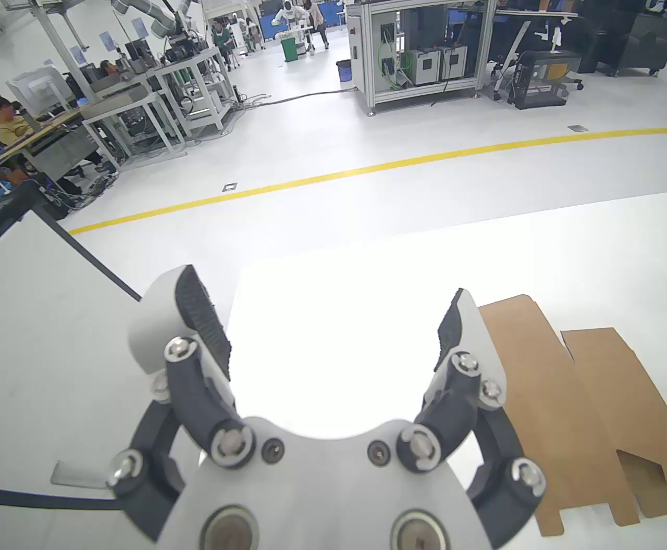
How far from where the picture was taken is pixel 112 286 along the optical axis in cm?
47.7

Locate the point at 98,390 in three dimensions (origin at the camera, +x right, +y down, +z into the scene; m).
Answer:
(-0.378, 0.186, 0.389)

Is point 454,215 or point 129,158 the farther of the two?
point 129,158

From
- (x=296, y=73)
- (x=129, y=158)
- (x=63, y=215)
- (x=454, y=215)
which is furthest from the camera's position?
(x=296, y=73)

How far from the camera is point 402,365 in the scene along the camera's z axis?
31.1 centimetres

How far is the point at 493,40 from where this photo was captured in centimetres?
227.2

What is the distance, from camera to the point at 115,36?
3.463 metres

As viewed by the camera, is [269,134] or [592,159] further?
[269,134]

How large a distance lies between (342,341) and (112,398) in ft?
1.362

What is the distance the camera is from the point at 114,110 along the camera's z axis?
8.738 feet

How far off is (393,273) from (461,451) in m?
0.247

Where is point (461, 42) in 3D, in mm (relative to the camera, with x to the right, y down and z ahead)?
(1430, -2487, 2416)

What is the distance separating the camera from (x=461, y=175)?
1.692 metres

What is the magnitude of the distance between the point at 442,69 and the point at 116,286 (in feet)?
10.677

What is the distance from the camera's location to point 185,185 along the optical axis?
247.1 cm

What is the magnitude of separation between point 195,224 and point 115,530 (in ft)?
6.497

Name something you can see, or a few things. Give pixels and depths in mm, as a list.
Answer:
- carton [547,395]: 231 mm

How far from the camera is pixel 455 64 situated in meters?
2.344
